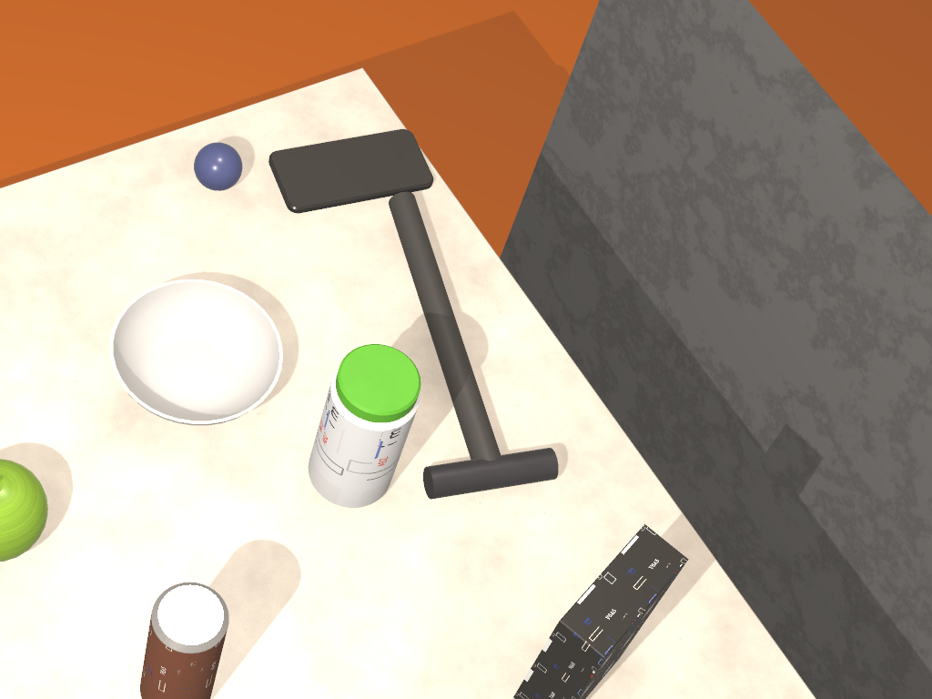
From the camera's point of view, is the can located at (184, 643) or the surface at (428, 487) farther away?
the surface at (428, 487)

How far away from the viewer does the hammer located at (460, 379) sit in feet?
5.0 ft

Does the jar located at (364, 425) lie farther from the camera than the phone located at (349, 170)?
no

